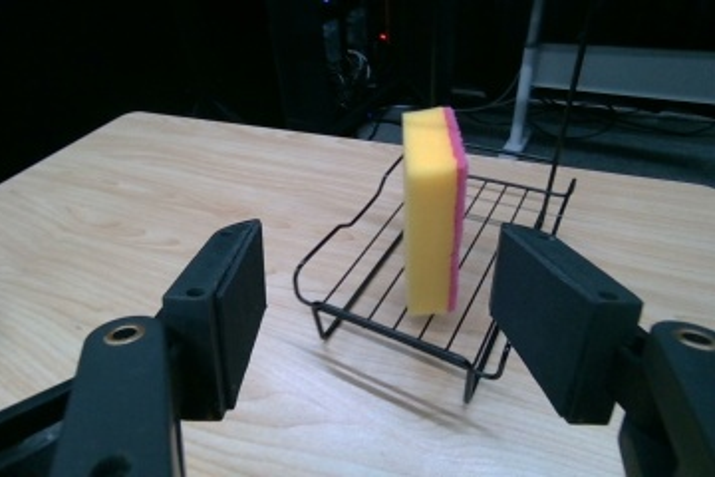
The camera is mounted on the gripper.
With axes x right, y down, z forward, give the vector in mm that goes from the camera to the sponge.
[46, -37, 210]
